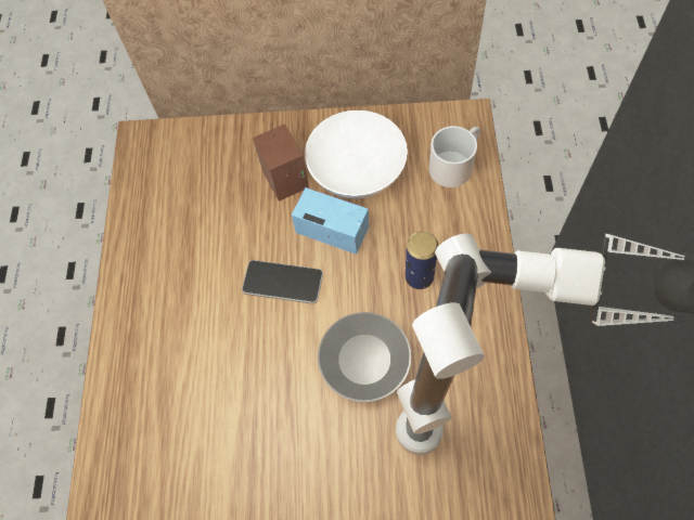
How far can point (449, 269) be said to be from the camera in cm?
90.9

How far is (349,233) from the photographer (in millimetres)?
1251

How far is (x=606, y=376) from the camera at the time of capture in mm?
1692

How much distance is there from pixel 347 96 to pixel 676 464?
109.9cm

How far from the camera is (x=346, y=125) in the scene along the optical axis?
1.39 meters

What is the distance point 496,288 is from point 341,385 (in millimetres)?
332

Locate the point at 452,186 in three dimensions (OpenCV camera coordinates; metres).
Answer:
(0.206, -0.142, 1.362)

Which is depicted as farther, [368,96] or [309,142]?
[368,96]

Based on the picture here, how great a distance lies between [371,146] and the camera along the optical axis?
55.25 inches

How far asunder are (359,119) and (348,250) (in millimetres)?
273

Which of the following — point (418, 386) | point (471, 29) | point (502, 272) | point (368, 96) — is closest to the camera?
point (418, 386)

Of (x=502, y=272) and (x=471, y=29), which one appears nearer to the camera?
(x=502, y=272)

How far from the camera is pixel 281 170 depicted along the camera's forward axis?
128.7 cm

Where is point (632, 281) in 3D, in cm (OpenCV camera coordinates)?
(60.8, 4.5, 149.1)

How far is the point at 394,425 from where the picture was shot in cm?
117.0

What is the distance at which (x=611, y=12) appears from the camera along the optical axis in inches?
103.59

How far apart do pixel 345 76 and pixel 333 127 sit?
0.35m

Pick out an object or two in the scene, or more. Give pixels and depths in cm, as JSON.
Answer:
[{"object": "mug", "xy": [453, 151], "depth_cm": 139.4}, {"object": "phone", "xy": [282, 282], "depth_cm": 128.6}, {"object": "box", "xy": [331, 220], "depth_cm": 126.5}]
